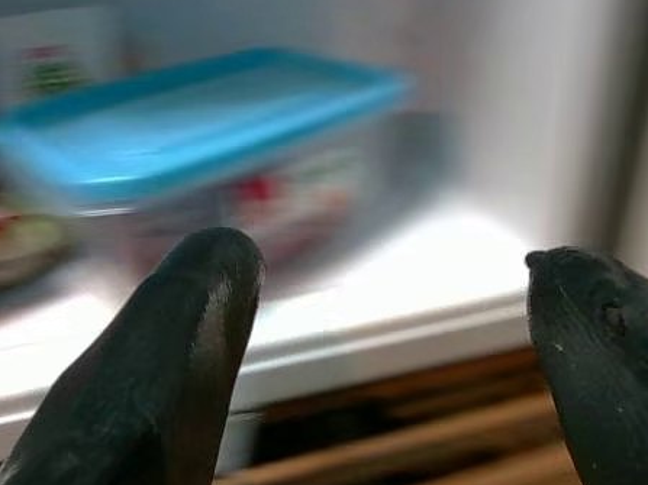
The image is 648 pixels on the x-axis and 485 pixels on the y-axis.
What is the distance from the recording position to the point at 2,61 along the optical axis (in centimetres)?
31.5

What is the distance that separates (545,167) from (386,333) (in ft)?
0.347

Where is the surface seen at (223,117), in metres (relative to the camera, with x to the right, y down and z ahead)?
(-0.045, -0.056, 0.265)

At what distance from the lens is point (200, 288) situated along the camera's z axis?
2.99 inches

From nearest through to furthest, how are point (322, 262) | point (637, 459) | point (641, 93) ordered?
point (637, 459), point (641, 93), point (322, 262)

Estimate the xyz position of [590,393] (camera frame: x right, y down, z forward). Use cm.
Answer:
(3.5, 2.0, 7.6)

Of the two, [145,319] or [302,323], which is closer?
[145,319]

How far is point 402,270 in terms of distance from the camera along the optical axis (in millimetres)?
291

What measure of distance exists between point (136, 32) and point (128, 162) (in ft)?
0.498

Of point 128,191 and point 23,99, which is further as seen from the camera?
point 23,99

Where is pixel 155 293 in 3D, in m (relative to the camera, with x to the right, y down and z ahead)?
(-0.021, 0.006, 0.074)

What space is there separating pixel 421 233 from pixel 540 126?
0.282 feet

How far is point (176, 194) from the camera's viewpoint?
0.757 ft

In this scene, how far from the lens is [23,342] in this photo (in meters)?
0.258

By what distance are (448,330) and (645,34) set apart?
5.77 inches

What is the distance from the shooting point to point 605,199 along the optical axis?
0.244m

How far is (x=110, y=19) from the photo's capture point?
0.331 m

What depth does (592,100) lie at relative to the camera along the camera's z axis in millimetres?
233

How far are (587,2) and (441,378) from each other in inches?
6.98

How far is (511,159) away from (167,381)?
257 mm

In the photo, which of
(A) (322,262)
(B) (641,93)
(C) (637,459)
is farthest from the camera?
(A) (322,262)

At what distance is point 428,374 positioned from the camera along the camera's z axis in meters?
0.284

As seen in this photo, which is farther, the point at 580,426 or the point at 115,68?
the point at 115,68
